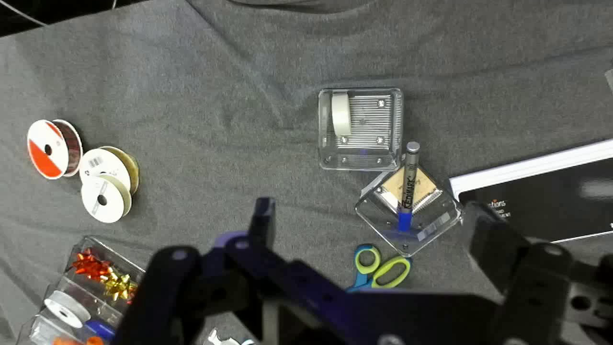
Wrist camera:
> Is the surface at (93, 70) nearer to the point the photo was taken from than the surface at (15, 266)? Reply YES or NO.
YES
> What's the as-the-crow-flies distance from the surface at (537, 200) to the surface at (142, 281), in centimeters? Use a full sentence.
Taking depth into account, the surface at (537, 200) and the surface at (142, 281) are 53.5 cm apart.
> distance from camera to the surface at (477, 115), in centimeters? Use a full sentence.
Seen from the camera, the surface at (477, 115) lies at a depth of 47.3 cm.
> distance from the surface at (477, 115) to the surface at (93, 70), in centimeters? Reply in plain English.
Straight-line distance, the surface at (477, 115) to the surface at (93, 70): 58.7 cm.
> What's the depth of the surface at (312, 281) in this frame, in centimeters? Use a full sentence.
The photo places the surface at (312, 281) at a depth of 9.0 cm.
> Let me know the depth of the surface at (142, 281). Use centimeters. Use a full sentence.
From the viewpoint of this photo, the surface at (142, 281) is 9.5 cm away.
